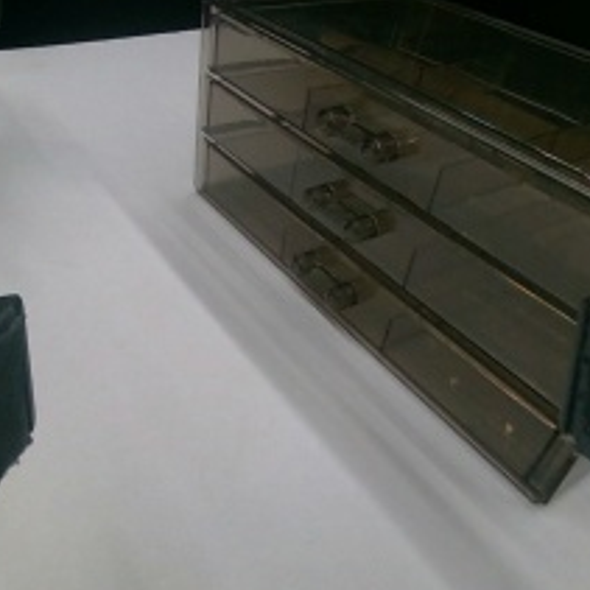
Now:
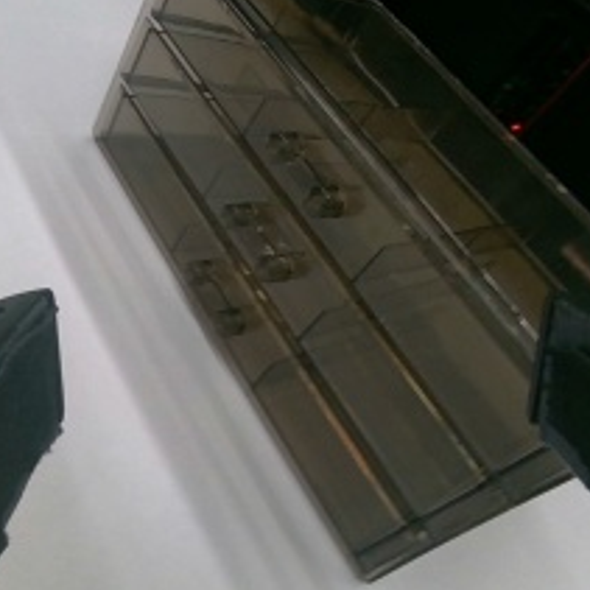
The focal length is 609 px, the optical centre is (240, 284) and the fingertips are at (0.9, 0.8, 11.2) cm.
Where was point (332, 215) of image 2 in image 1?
[388, 158]
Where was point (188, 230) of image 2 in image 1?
[287, 232]
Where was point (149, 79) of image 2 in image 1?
[227, 125]
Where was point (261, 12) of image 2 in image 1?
[303, 33]
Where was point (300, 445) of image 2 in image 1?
[440, 390]
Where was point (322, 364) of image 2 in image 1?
[434, 304]
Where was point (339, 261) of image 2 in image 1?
[412, 199]
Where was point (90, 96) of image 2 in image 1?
[187, 159]
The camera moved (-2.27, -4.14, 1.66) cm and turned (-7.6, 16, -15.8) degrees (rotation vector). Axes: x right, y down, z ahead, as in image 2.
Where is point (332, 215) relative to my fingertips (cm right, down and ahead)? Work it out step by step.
In image 1: (388, 158)
Lens distortion: small
Corrected for the turn = (388, 158) rotated by (7.6, -16, 15.8) degrees = (258, 100)
Shift in y = 100 - 215 = -115 px
Pixels from centre = 100 - 284 = -184 px
Depth = (focal length * move down - pixels from centre * move ahead) / shift = (609 * (-4.14) - (-184) * 1.66) / (-115) = (-2521.26 - (-305.44)) / (-115) = -2215.82 / (-115) = 19.3 cm
Right of the camera = (x - centre x) * depth / focal length = (332 - 240) * 19.3 / 609 = 2.9 cm
Down from the camera = (y - centre y) * depth / focal length = (215 - 284) * 19.3 / 609 = -2.2 cm
From the fingertips = (right, down, depth) - fingertips = (2.9, -2.2, 19.3) - (0.9, 0.8, 11.2) = (2.0, -3.0, 8.1) cm
Is that point where the fingertips would close? no
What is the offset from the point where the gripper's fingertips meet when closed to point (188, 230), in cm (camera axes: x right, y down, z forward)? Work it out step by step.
In image 1: (287, 232)
Lens distortion: small
Corrected for the turn = (287, 232) rotated by (7.6, -16, 15.8) degrees = (141, 140)
Shift in y = 140 - 230 = -90 px
Pixels from centre = 140 - 284 = -144 px
Depth = (focal length * move down - pixels from centre * move ahead) / shift = (609 * (-4.14) - (-144) * 1.66) / (-90) = (-2521.26 - (-239.04)) / (-90) = -2282.22 / (-90) = 25.4 cm
Right of the camera = (x - centre x) * depth / focal length = (188 - 240) * 25.4 / 609 = -2.2 cm
Down from the camera = (y - centre y) * depth / focal length = (230 - 284) * 25.4 / 609 = -2.3 cm
From the fingertips = (right, down, depth) - fingertips = (-2.2, -2.3, 25.4) - (0.9, 0.8, 11.2) = (-3.1, -3.1, 14.2) cm
Is that point where the fingertips would close? no
